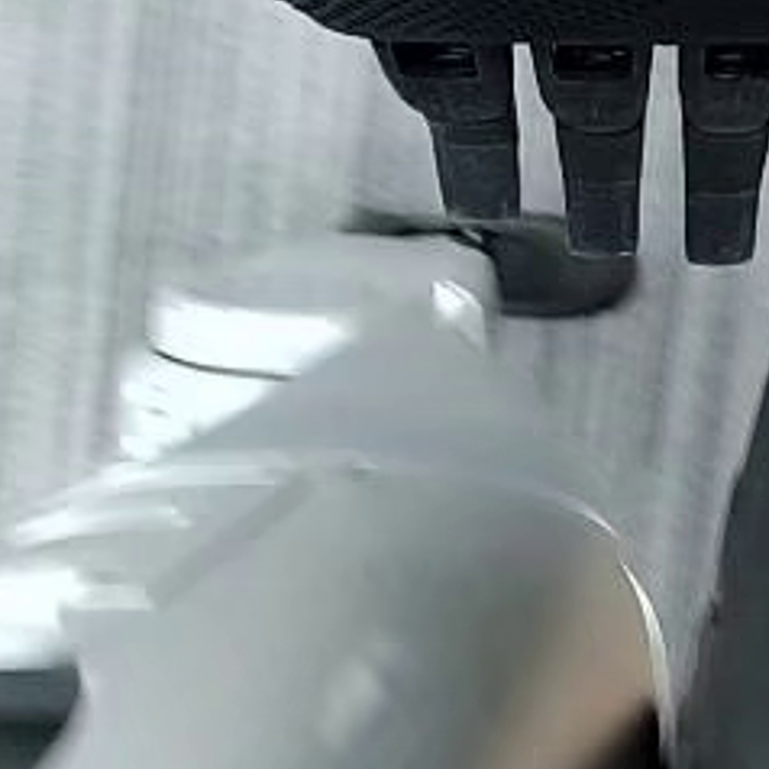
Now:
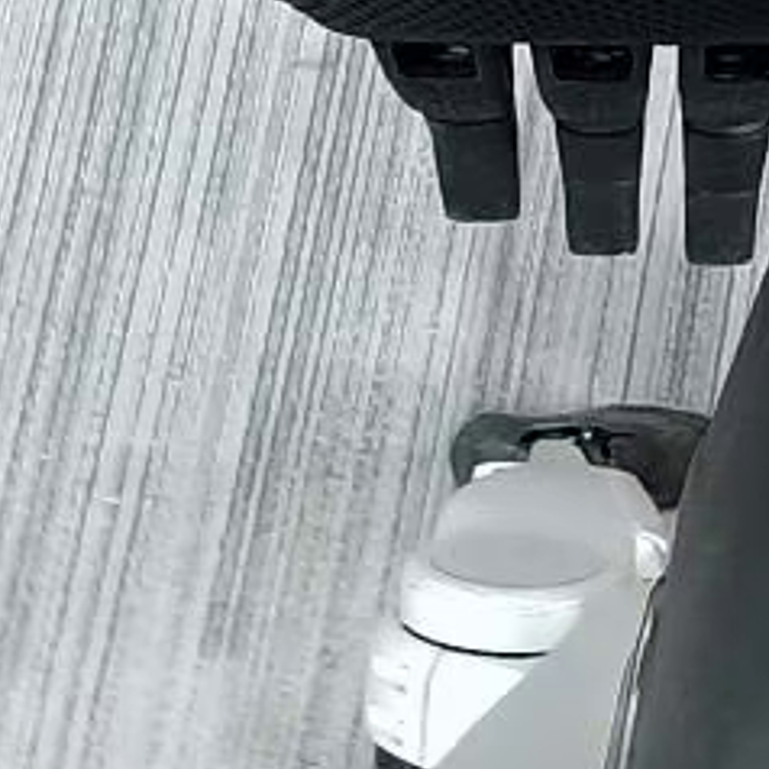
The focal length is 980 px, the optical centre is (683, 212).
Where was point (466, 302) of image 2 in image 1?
[339, 98]
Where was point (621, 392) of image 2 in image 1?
hidden
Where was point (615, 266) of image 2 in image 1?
hidden
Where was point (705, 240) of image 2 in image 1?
on the gripper
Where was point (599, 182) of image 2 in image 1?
on the gripper
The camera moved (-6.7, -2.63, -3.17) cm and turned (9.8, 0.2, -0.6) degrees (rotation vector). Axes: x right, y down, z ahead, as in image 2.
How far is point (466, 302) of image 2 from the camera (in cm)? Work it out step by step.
In image 1: (339, 98)
Lens distortion: small
Corrected for the turn = (339, 98) rotated by (-9.8, -0.2, 0.6) degrees = (337, 263)
Parallax in x = 337 - 466 = -129 px
Pixels from centre = 337 - 683 = -346 px
Depth = (focal length * move right - pixels from centre * move ahead) / parallax = (980 * (-6.7) - (-346) * (-3.17)) / (-129) = (-6566 - 1096.82) / (-129) = -7662.82 / (-129) = 59.4 cm
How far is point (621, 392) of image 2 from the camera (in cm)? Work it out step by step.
In image 1: hidden, so can't triangulate
Depth by eye ≈ 61.9 cm
